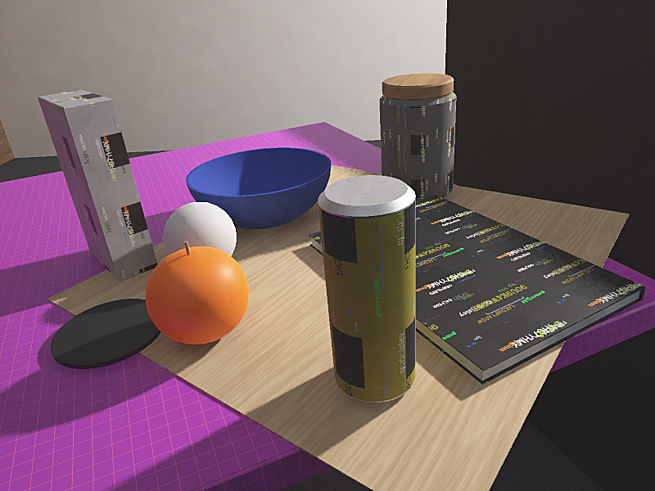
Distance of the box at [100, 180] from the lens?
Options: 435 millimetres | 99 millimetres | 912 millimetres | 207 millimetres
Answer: 435 millimetres
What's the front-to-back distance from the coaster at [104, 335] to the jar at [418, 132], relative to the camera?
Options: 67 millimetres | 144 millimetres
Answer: 144 millimetres
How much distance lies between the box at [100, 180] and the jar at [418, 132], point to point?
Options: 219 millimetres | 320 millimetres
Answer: 320 millimetres
